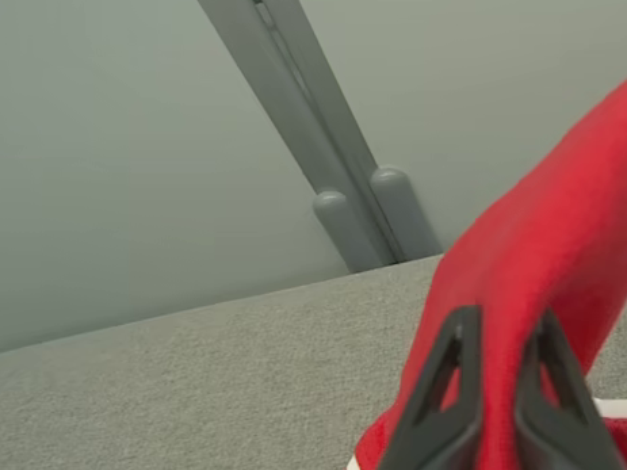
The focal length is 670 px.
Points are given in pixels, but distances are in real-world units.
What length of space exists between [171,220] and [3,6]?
22.7 centimetres

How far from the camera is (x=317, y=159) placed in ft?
2.050

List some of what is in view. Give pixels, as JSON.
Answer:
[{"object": "garment", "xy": [557, 203]}]

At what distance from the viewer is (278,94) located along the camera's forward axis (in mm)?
584

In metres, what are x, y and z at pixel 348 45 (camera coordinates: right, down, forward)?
(0.030, -0.150, 0.545)

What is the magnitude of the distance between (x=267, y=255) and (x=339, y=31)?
266 millimetres

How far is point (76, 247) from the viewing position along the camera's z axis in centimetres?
73.5

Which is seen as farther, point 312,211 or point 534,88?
point 312,211

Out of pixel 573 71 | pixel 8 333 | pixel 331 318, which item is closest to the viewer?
pixel 331 318

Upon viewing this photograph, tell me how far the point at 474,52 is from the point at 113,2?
0.897 feet

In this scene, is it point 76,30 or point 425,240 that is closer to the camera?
point 76,30

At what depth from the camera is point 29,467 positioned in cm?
37.6

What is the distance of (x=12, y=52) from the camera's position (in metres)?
0.586

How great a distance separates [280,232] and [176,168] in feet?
0.377

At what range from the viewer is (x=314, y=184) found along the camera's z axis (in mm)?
646

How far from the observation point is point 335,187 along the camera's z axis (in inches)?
25.40

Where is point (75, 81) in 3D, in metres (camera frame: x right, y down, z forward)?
(-0.185, -0.122, 0.599)

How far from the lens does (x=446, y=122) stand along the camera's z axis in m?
0.580
